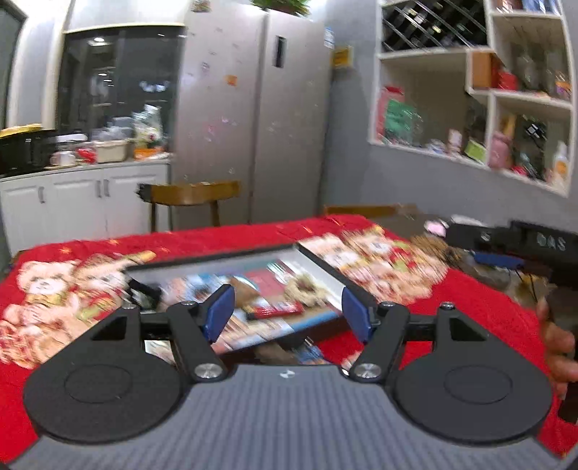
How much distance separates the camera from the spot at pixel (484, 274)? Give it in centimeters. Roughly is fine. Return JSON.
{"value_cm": 56}
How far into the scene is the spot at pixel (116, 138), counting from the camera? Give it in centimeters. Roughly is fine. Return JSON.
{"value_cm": 147}
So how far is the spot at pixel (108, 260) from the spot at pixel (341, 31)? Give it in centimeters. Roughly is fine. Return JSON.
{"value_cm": 190}
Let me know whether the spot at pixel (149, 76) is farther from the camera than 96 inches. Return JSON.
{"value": false}
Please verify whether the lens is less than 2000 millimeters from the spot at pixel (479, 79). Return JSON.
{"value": true}
